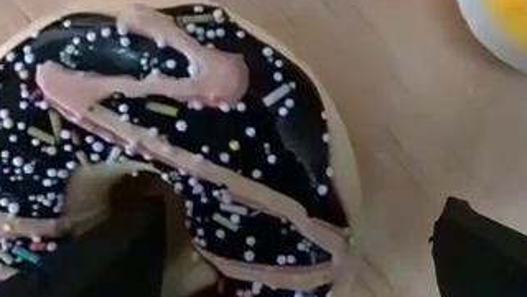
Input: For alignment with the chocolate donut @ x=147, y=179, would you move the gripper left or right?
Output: Left
